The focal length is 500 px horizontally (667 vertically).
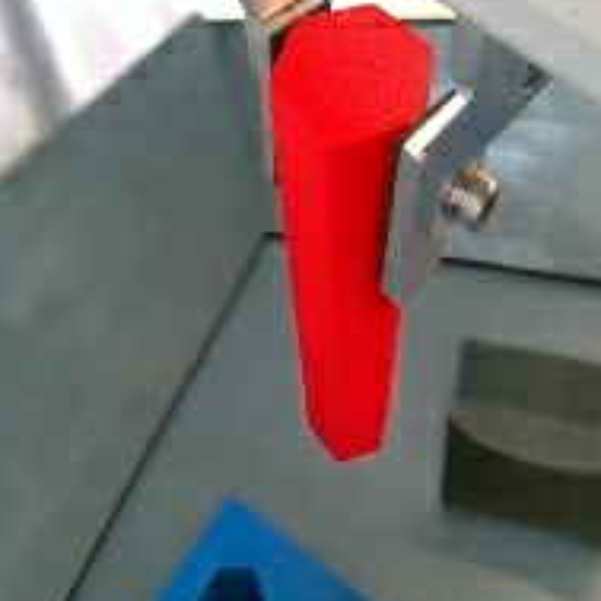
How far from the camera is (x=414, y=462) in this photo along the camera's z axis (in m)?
0.403

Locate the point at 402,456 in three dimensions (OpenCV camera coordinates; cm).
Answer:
(8.4, 9.7, 40.8)

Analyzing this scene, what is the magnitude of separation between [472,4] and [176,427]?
42.2 centimetres

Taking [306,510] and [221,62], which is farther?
[221,62]

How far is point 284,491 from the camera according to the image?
0.404m

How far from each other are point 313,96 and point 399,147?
2.2 centimetres

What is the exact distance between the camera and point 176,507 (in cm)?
40.9

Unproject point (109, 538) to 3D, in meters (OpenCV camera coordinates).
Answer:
(-0.153, 0.144, 0.399)

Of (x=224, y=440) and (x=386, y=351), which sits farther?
(x=224, y=440)

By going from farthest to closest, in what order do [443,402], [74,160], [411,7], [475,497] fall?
[411,7] > [74,160] > [443,402] > [475,497]

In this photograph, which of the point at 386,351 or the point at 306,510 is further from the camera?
the point at 306,510

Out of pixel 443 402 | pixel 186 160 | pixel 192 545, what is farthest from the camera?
pixel 186 160

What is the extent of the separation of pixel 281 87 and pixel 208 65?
0.558m

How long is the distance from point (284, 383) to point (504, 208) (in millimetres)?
271

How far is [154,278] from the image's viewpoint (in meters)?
0.495

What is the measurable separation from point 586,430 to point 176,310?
37.7cm

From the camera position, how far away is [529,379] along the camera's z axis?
40.6cm

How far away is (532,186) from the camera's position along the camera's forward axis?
20.24 inches

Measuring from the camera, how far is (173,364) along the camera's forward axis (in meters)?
0.481

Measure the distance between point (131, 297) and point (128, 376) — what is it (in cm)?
5.9

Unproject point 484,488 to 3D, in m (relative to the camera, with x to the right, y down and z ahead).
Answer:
(0.133, 0.102, 0.353)

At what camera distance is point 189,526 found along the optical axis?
0.397 meters

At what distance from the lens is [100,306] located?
0.451 m
